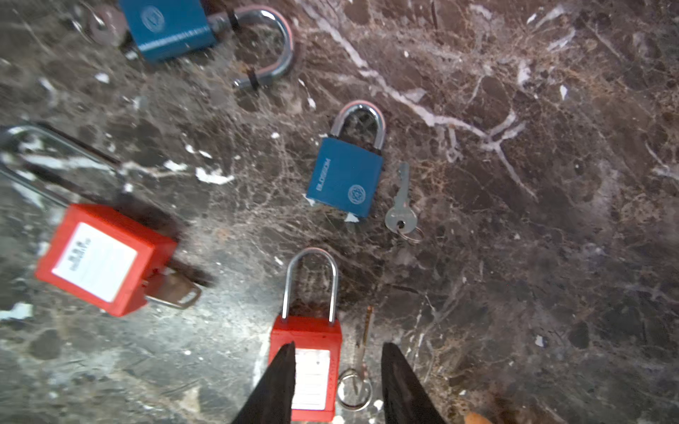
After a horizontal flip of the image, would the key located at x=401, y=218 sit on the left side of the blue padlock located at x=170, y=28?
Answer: yes
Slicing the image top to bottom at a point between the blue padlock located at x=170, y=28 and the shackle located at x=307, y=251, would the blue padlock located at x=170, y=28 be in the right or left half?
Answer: left
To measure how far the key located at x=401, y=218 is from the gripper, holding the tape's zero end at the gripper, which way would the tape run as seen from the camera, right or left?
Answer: right
